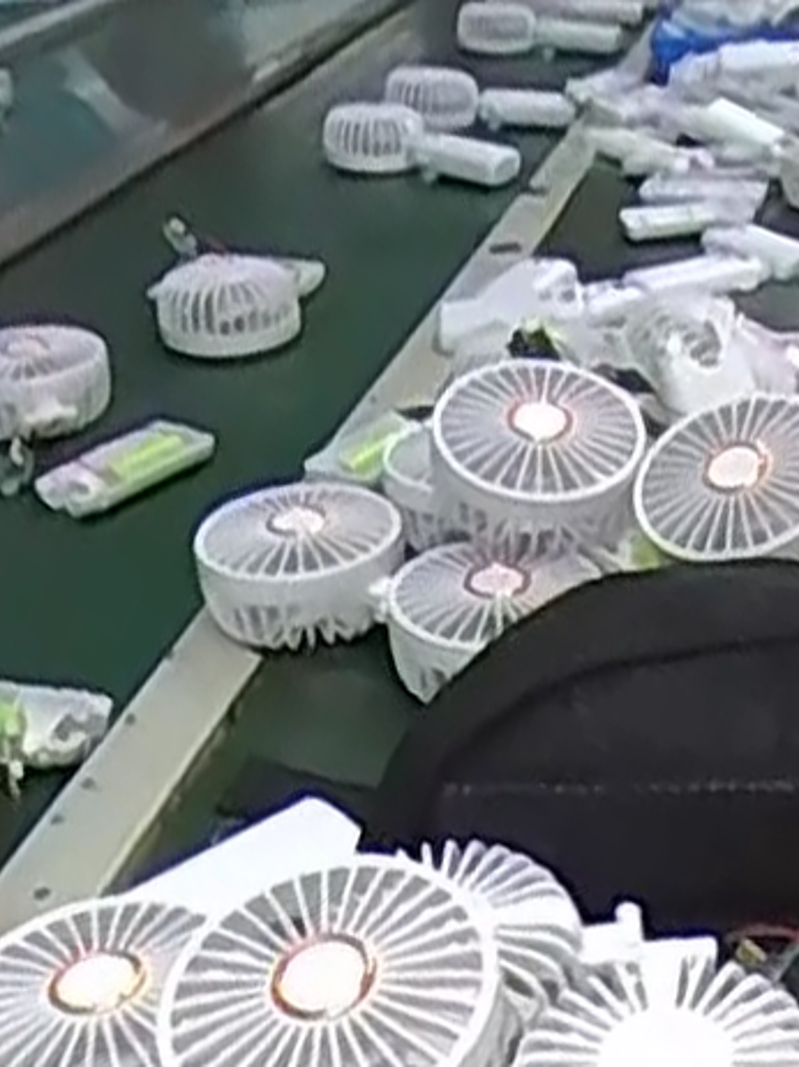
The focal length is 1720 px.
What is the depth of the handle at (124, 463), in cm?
91.0
